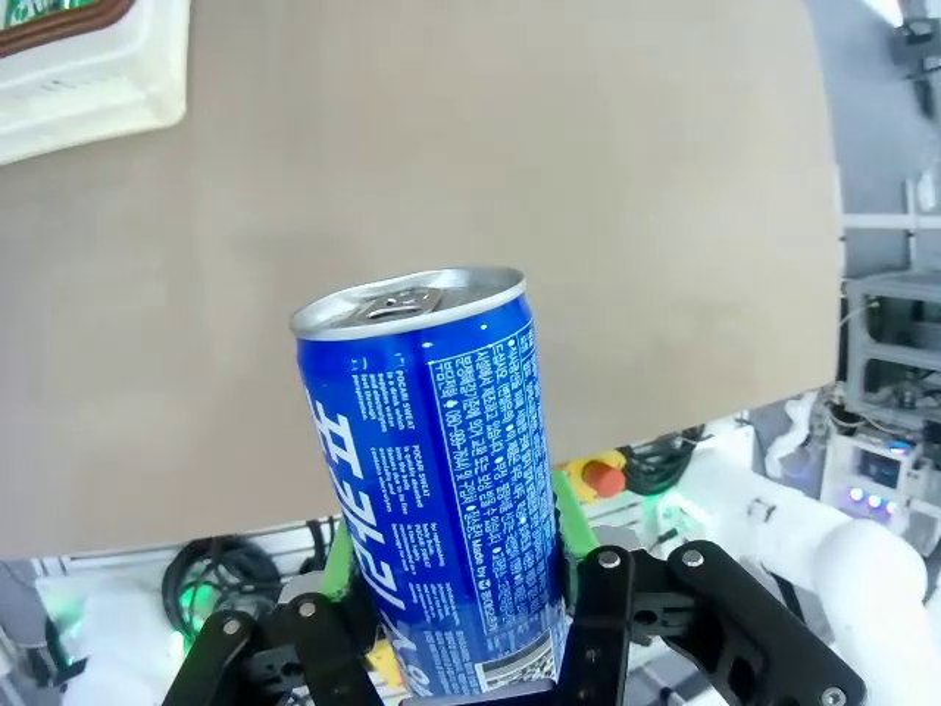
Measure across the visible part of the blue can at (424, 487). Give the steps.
True size: about 4.6 cm
Opposite edges: (339, 505), (547, 462)
Apparent size = sqrt((547 - 339)^2 + (505 - 462)^2) = 212 px
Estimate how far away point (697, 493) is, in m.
0.73
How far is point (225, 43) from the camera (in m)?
0.33
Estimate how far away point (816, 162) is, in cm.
61.1
